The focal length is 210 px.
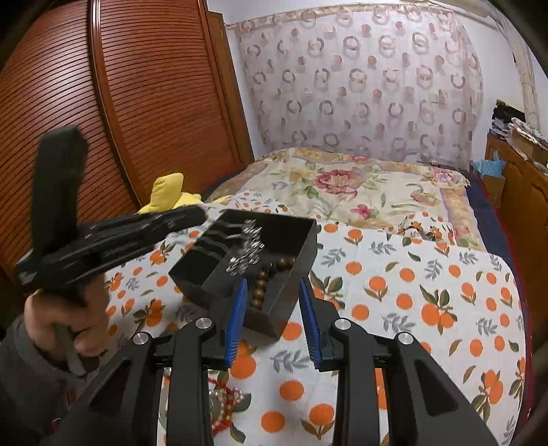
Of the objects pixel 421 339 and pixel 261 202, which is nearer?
pixel 421 339

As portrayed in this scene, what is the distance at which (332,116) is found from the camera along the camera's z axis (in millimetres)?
1702

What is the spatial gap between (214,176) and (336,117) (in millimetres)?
1297

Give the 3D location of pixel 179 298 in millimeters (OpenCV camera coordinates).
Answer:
(-124, 89, 252)

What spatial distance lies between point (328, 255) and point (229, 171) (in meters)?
1.14

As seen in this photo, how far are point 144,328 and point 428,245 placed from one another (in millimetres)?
400

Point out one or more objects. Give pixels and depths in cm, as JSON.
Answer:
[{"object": "reddish louvred wardrobe door", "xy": [113, 102], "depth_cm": 53.5}]

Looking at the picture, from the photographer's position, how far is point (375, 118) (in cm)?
152.3

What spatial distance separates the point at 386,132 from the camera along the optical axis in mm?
1554

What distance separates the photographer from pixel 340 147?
185.9cm

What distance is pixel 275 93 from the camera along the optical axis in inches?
69.89

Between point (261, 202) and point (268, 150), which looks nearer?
point (261, 202)

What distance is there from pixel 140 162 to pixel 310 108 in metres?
1.62

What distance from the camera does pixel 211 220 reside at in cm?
38.9

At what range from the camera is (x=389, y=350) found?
0.210 ft

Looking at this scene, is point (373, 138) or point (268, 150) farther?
point (268, 150)

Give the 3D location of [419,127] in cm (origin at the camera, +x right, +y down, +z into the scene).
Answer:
(128.4, -91.0, 135.6)

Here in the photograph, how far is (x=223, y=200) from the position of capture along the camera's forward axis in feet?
2.33
